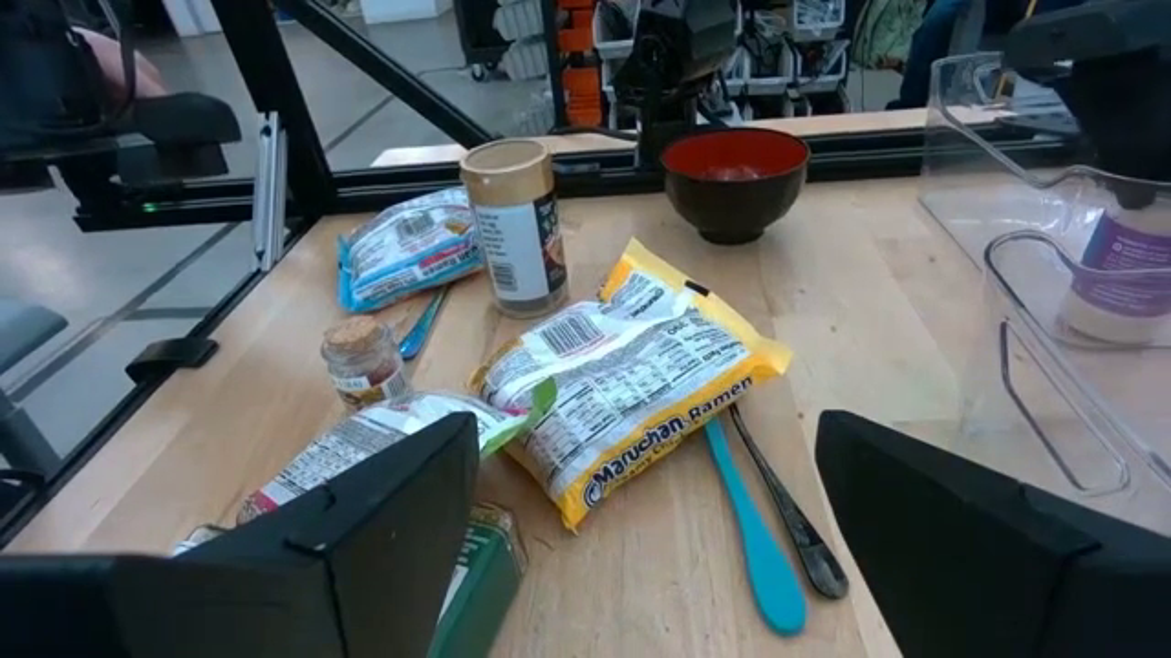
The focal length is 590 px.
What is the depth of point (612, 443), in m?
0.278
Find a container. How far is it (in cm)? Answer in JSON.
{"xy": [505, 167], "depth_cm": 37.0}
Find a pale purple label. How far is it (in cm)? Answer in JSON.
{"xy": [1124, 247], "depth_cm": 30.9}
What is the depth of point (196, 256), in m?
2.535
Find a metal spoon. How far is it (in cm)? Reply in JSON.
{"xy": [824, 569], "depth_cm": 24.8}
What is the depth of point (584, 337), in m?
0.329
